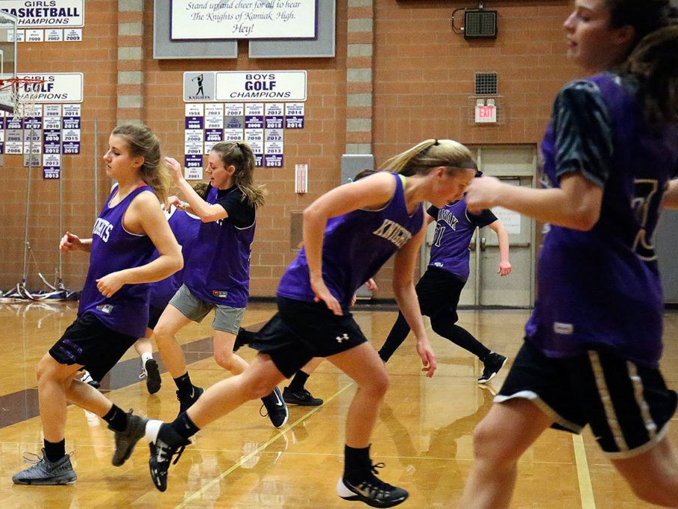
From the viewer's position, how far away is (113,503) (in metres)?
3.39

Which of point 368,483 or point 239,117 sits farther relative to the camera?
point 239,117

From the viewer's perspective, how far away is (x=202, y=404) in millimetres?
3295

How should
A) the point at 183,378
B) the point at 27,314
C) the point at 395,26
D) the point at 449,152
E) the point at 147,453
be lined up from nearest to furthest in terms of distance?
the point at 449,152
the point at 147,453
the point at 183,378
the point at 27,314
the point at 395,26

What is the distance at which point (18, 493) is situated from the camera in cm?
349

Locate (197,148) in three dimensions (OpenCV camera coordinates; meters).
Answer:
(-2.30, -1.72, 13.86)

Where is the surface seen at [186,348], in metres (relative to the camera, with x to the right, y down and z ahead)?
(-1.46, 0.90, 8.20)

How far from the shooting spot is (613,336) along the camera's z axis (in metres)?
1.95

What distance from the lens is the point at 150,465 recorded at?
3.27 metres

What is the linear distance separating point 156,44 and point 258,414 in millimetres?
9936

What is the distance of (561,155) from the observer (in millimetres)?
1899

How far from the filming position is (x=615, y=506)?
344cm

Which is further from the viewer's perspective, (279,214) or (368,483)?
(279,214)

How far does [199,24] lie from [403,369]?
27.9 ft

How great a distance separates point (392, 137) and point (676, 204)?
37.2 feet

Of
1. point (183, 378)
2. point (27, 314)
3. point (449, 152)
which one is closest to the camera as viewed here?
point (449, 152)

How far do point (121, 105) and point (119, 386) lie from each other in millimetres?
8710

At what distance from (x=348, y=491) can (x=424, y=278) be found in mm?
3341

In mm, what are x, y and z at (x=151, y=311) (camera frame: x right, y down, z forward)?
(-1378, 418, 6271)

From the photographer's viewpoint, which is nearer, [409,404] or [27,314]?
[409,404]

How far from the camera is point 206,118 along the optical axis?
545 inches

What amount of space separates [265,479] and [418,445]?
3.30 feet

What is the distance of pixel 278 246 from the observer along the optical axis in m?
13.7
